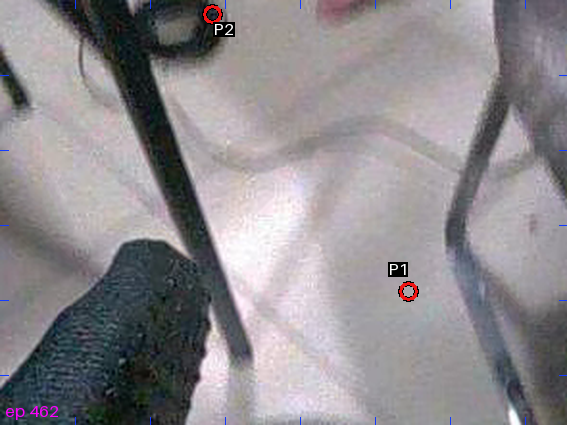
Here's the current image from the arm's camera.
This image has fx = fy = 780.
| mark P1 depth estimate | 96 cm |
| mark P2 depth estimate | 127 cm |
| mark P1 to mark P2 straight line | 59 cm |
